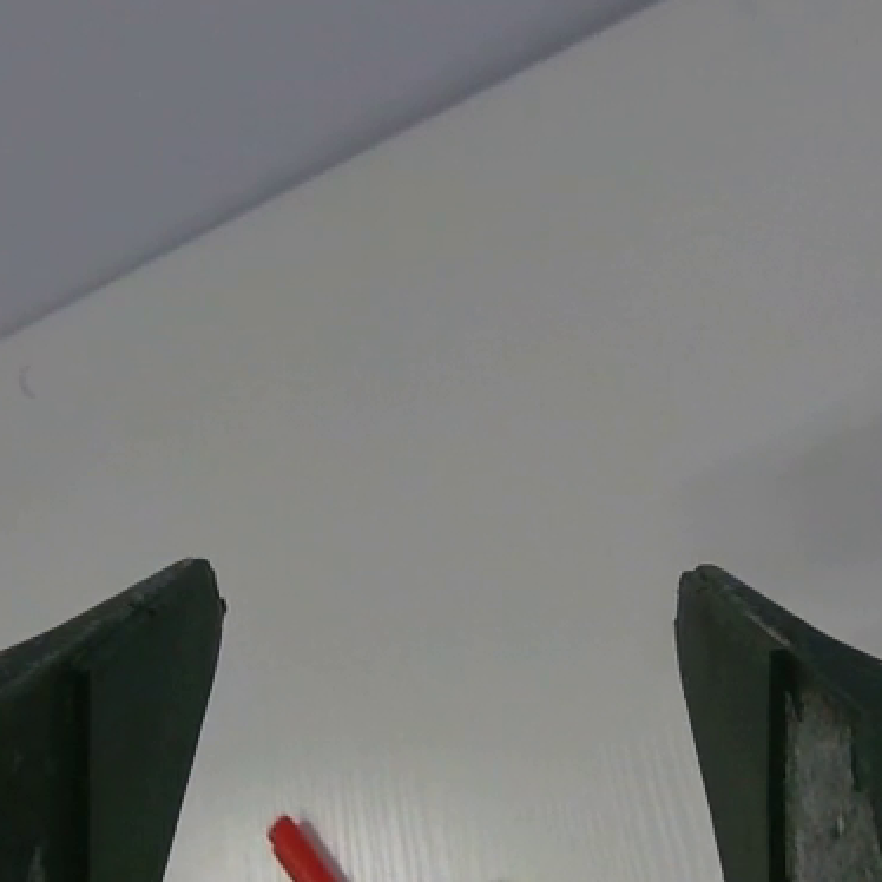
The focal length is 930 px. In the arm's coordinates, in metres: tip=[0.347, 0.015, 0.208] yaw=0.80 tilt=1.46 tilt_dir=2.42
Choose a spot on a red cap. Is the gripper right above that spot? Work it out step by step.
Red cap: at (307, 864)
Spot straight below the gripper: (731, 821)
Offset right in the image ≈ -0.158 m
Offset up in the image ≈ -0.004 m
Image right, in the arm's axes = (cos(yaw), sin(yaw)) = (cos(0.80), sin(0.80)) = (0.697, 0.717)
Image up, in the arm's axes = (-sin(yaw), cos(yaw)) = (-0.717, 0.697)
Move = offset right * image right + offset up * image up = -0.158 * (0.697, 0.717) + (-0.004) * (-0.717, 0.697) = (-0.107, -0.116) m
Goal = tip + move = (0.347, 0.015) + (-0.107, -0.116) = (0.240, -0.101) m
Length of the move = sqrt((-0.107)^2 + (-0.116)^2) = 0.158 m
Lined up (within 0.02 m)? 0.158 >= 0.02, so no
